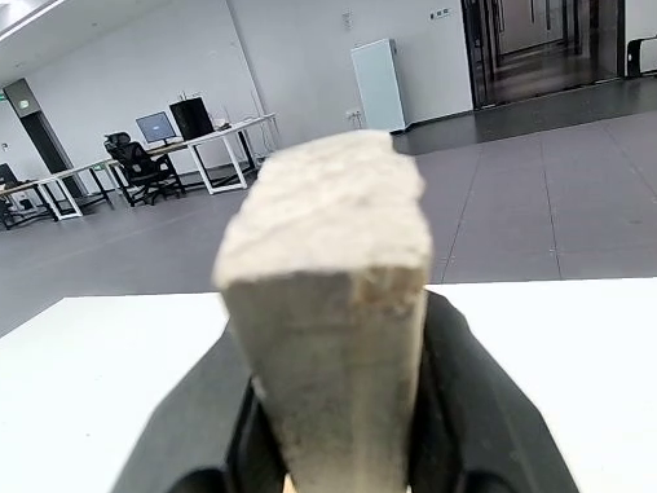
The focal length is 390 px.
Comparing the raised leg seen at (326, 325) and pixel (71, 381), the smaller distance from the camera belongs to the raised leg seen at (326, 325).
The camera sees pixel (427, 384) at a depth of 0.061 meters.
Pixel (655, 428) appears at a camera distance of 0.218 meters.
